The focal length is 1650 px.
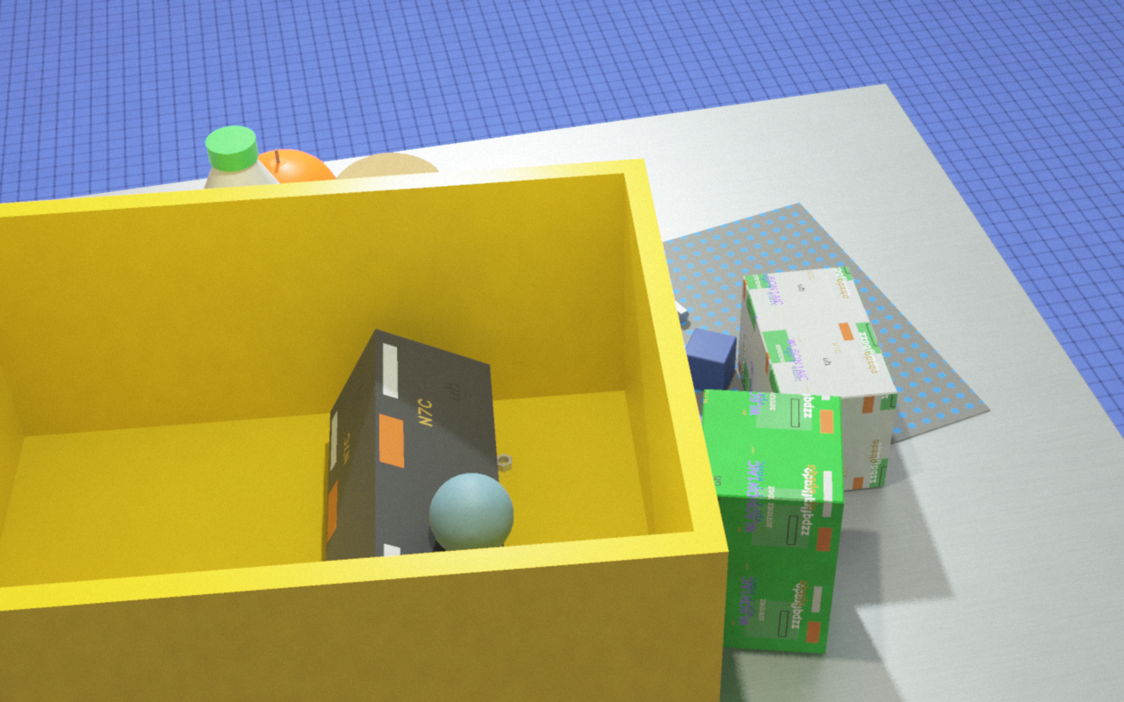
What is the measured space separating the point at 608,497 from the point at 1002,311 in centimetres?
31.2

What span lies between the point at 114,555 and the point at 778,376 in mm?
393

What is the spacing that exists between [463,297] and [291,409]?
0.137 meters

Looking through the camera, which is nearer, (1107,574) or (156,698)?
(156,698)

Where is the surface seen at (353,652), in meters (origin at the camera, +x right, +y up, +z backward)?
(-0.093, -0.135, -0.740)

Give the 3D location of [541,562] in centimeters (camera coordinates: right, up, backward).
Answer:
(-0.9, -9.2, -71.4)

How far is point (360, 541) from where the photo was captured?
0.845 metres

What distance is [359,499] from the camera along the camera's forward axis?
0.870 meters

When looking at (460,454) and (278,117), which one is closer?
(460,454)

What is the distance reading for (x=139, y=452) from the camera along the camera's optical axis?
1.011m

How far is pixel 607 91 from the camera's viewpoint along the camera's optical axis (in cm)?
260.4

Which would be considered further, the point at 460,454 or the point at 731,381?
the point at 731,381

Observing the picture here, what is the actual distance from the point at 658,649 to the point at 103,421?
43.1 cm

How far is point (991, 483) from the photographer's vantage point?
97.8 centimetres

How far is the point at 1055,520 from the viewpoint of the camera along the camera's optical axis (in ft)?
3.130

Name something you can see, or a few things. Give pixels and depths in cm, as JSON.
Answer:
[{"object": "ball", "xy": [471, 513], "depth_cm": 81.4}, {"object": "box", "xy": [777, 513], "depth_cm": 81.8}]

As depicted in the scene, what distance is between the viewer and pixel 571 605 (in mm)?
731

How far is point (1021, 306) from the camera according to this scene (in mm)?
1098
